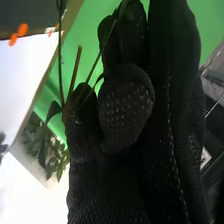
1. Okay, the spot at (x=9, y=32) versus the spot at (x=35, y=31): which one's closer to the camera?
The spot at (x=9, y=32).
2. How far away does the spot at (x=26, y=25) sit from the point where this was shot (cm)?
Approximately 14.4 centimetres.
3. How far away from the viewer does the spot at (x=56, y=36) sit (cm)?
Approximately 24.2 centimetres.
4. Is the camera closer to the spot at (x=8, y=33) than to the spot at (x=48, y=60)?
Yes.
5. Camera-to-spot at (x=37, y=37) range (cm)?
Approximately 18.0 centimetres.
